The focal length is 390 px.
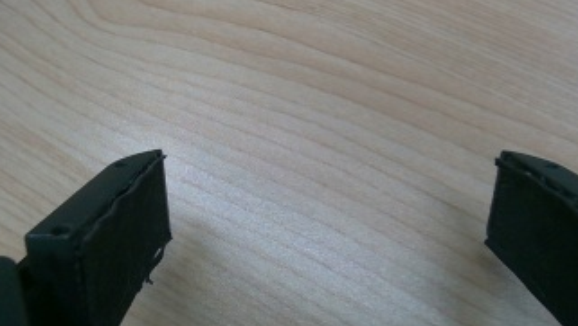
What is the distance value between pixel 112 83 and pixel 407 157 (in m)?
0.100

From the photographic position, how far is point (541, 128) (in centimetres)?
12.1

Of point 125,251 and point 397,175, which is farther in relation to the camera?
point 397,175

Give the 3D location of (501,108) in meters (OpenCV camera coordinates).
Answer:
(0.069, -0.017, 0.124)

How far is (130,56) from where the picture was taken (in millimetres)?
137

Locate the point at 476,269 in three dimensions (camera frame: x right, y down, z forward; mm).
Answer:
(50, 29, 106)

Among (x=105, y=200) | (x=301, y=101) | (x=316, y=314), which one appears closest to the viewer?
(x=105, y=200)

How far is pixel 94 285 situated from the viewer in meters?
0.062

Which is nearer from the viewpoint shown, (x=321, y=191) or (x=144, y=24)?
(x=321, y=191)

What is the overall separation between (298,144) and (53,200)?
74mm

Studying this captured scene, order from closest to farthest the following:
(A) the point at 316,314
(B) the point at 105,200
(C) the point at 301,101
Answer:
1. (B) the point at 105,200
2. (A) the point at 316,314
3. (C) the point at 301,101

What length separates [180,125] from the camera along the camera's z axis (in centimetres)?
12.5

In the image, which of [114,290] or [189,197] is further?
[189,197]

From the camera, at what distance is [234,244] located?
11.1 cm

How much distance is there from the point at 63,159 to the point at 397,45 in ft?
0.379

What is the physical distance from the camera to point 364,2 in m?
0.144

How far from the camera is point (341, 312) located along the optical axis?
103mm

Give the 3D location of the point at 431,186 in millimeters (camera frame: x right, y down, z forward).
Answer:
(42, 7, 115)

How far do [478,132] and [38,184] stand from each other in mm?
135

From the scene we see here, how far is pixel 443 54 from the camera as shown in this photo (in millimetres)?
133

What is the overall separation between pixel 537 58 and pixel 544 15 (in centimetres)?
2.1

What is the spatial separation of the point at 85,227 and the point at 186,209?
2.11 inches

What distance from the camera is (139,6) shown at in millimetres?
146
